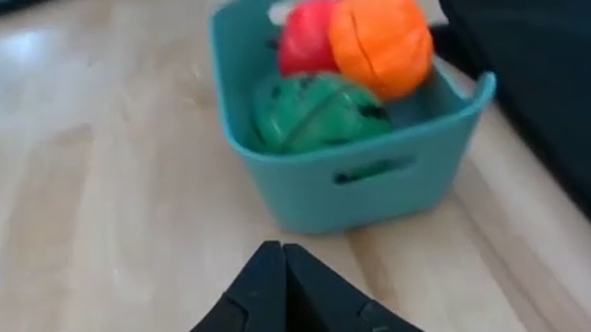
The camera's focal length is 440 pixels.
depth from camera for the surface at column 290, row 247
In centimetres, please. 10.5cm
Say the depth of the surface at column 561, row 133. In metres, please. 0.209m
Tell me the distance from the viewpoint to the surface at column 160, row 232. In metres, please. 0.223m
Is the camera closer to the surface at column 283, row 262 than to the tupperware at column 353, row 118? yes
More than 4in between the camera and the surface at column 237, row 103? yes
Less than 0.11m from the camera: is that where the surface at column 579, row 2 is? no
